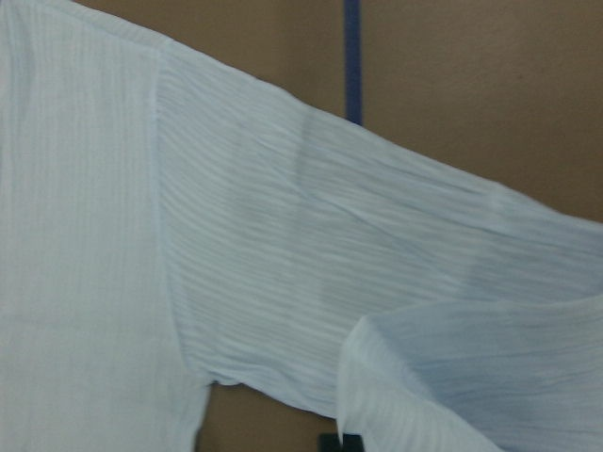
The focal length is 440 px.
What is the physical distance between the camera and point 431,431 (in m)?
0.189

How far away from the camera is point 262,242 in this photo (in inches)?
10.48

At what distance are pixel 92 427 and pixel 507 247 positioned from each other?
0.282m

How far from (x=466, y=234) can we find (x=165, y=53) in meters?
0.224

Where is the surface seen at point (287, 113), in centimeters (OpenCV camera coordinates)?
(-0.9, -6.8, 26.7)

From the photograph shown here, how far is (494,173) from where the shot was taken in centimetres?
23.4

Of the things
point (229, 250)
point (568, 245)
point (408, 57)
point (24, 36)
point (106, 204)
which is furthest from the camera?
point (24, 36)

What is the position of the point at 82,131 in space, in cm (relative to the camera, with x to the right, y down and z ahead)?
(-15.5, -6.6, 30.6)

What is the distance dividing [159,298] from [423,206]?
167mm

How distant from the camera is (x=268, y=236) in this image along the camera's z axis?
10.45 inches

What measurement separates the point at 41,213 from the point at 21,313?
72 mm

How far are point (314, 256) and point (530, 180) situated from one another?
0.124 m

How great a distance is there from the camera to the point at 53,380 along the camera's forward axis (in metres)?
0.299

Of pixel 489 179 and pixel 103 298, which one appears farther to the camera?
pixel 103 298

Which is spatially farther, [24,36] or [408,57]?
[24,36]

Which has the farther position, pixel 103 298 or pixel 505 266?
pixel 103 298

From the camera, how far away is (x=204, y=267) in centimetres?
27.0

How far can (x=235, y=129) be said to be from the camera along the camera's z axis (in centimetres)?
27.5

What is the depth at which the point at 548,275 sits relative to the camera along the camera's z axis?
0.733 ft

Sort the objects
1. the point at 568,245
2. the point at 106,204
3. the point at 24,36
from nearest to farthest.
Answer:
the point at 568,245
the point at 106,204
the point at 24,36

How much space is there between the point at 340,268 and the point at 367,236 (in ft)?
0.080

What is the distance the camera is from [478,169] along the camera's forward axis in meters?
0.236

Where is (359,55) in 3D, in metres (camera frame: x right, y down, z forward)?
(0.034, -0.100, 0.258)
